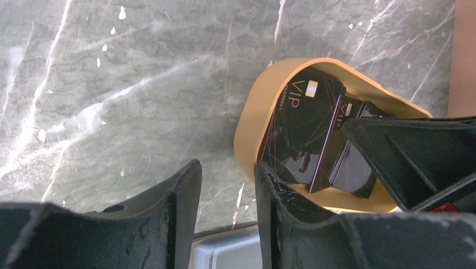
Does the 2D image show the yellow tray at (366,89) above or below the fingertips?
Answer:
above
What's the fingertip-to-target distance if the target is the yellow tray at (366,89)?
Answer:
120 mm
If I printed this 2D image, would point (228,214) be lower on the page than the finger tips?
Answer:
yes
